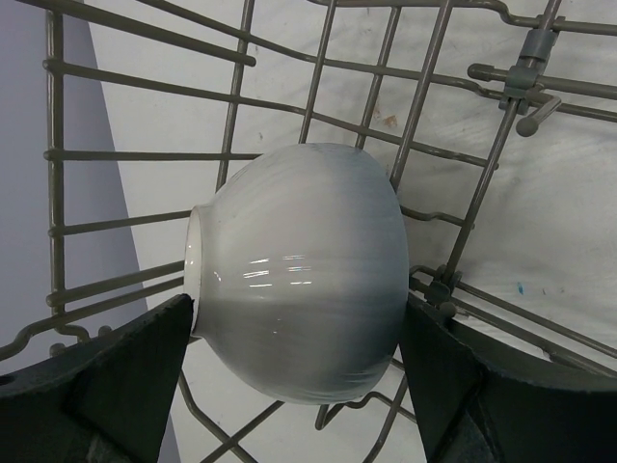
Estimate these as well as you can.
spatial distance pixel column 165, row 353 to pixel column 440, row 92 (centimeters):
17.8
3D distance between pixel column 98, row 307 and pixel column 174, row 349 (centimeters):
6.3
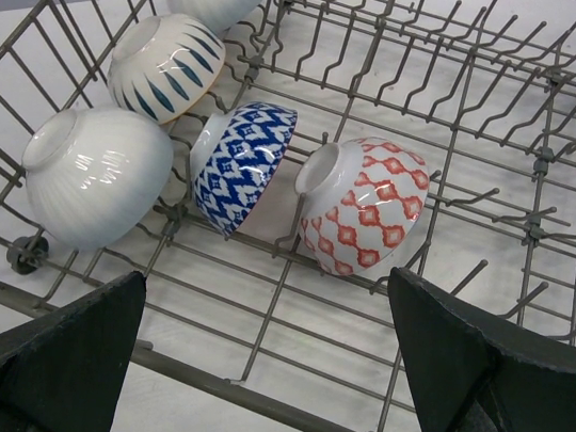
spatial distance pixel column 539, row 93 to pixel column 12, row 342 (centimeters):
50.0
3D distance between pixel column 32, row 325 and pixel column 473, row 89 (centimeters):
44.9
